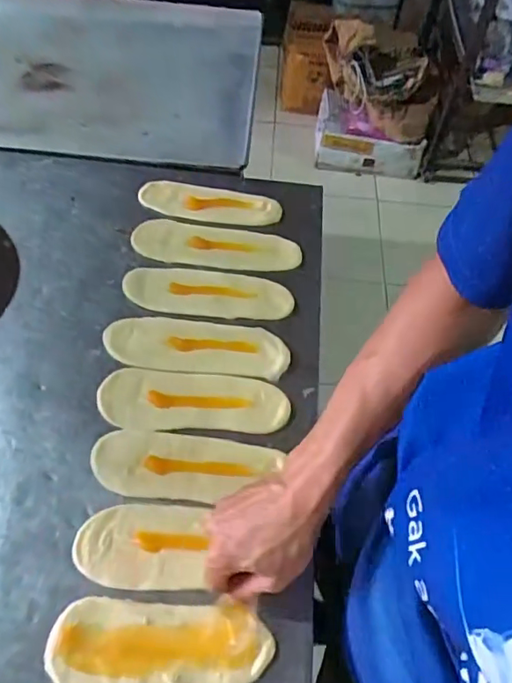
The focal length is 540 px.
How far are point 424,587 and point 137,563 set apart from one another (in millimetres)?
287

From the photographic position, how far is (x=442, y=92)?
77.87 inches

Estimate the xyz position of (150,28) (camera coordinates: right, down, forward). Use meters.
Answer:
(-0.212, -0.633, 1.091)

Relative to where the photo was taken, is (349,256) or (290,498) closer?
(290,498)

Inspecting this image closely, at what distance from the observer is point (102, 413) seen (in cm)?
56.0

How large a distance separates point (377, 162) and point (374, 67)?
1.068ft

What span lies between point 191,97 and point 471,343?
2.139 ft

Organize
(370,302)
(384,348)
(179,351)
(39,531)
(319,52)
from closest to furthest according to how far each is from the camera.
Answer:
(384,348) < (39,531) < (179,351) < (370,302) < (319,52)

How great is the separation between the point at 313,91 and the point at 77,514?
7.363 feet

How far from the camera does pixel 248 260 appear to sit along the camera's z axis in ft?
2.228

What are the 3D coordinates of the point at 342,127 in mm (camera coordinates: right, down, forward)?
(330, -813, 2021)

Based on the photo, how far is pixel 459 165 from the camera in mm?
2094

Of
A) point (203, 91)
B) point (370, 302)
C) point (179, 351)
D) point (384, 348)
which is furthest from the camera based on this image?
point (370, 302)

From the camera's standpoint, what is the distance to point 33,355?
1.954 ft

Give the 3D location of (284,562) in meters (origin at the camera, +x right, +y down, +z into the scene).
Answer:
(0.022, 0.168, 0.405)

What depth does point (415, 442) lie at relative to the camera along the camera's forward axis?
1.135ft

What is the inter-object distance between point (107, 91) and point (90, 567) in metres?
0.694

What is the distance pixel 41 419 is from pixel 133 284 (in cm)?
18.5

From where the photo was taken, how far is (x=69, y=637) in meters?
0.450

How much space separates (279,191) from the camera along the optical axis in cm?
74.9

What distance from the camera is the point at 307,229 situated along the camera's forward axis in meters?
0.712

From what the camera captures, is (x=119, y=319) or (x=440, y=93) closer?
(x=119, y=319)

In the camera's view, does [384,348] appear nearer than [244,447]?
Yes
